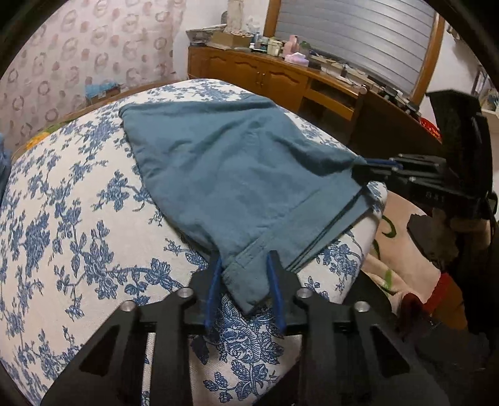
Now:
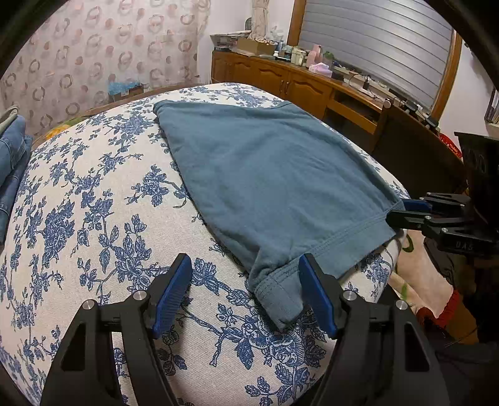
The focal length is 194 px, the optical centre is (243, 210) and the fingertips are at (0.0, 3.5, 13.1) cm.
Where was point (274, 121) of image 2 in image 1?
[236, 113]
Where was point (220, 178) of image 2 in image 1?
[181, 176]
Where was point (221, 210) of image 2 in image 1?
[180, 207]
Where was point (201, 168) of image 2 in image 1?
[162, 168]
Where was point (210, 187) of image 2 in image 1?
[170, 186]
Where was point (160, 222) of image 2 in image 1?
[121, 226]
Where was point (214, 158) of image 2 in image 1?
[175, 157]
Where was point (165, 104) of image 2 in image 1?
[129, 107]
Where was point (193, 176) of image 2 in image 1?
[154, 178]
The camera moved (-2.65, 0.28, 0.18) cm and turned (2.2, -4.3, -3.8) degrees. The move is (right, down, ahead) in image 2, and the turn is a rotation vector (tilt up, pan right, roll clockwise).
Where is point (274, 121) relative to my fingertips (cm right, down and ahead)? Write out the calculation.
In image 1: (236, 113)
Lens distortion: too large to triangulate
Depth ≈ 25.6 cm
Right of the camera ≈ 4.4 cm
Down from the camera ≈ -12.9 cm
From the fingertips = (right, down, depth) − fingertips = (4.4, -12.9, 25.6) − (0.0, 3.5, 13.1) = (4.4, -16.4, 12.5) cm
Between the fingers? no
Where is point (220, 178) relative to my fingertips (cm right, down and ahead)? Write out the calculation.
In image 1: (181, 176)
Lens distortion: too large to triangulate
Depth ≈ 16.8 cm
Right of the camera = (x − centre x) × depth ÷ focal length = (220 − 243) × 16.8 ÷ 194 = -2.0 cm
Down from the camera = (y − centre y) × depth ÷ focal length = (178 − 210) × 16.8 ÷ 194 = -2.8 cm
From the fingertips = (right, down, depth) − fingertips = (-2.0, -2.8, 16.8) − (0.0, 3.5, 13.1) = (-2.0, -6.3, 3.7) cm
Between the fingers? no
